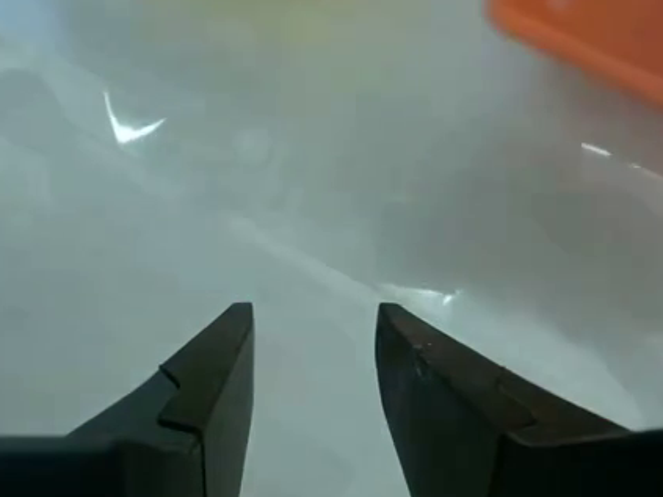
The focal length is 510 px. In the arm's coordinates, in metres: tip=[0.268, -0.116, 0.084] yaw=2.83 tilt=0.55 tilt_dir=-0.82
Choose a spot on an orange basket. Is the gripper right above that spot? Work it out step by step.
Orange basket: pixel (659, 38)
Going straight down, the gripper lands at: (419, 281)
Offset right in the picture: about 0.066 m
Offset up in the picture: about 0.076 m
Picture right, in the arm's axes = (cos(yaw), sin(yaw)) = (cos(2.83), sin(2.83)) = (-0.952, 0.307)
Picture up, in the arm's axes = (-sin(yaw), cos(yaw)) = (-0.307, -0.952)
Move = offset right * picture right + offset up * picture up = 0.066 * (-0.952, 0.307) + 0.076 * (-0.307, -0.952) = (-0.086, -0.052) m
New position = tip + move = (0.268, -0.116) + (-0.086, -0.052) = (0.182, -0.168) m
Distance to move = sqrt((-0.086)^2 + (-0.052)^2) = 0.100 m
Lined up (within 0.02 m)? 0.100 >= 0.02, so no
